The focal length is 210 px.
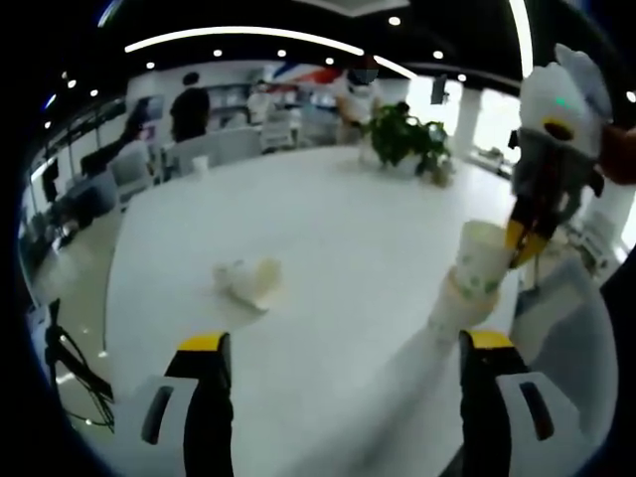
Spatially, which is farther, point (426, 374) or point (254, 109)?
point (254, 109)

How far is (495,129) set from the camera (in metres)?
3.224

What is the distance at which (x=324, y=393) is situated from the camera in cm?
19.7

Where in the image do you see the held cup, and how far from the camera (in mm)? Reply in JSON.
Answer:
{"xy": [484, 260], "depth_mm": 174}

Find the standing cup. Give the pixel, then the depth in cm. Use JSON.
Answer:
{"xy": [455, 308], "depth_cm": 20.9}

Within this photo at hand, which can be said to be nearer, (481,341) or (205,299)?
(481,341)

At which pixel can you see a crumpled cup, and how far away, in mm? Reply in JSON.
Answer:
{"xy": [248, 281], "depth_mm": 252}

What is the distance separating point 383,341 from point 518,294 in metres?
0.337

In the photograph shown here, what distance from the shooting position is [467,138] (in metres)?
3.831

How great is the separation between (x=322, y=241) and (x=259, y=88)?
532.9cm

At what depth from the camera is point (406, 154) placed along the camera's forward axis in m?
0.773

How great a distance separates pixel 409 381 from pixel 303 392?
0.420ft

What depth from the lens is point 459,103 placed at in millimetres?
3582

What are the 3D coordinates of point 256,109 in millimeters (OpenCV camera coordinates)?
(-1773, -2868, 3565)

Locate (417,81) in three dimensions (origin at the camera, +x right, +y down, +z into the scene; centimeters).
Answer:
(203.1, -425.9, 403.1)

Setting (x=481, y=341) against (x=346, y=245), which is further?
(x=346, y=245)

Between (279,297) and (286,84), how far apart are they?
560.8 cm

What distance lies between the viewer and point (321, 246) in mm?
418

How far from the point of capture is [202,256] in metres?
0.360

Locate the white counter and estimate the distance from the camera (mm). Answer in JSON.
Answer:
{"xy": [328, 229], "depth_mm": 474}

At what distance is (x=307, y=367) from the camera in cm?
22.2
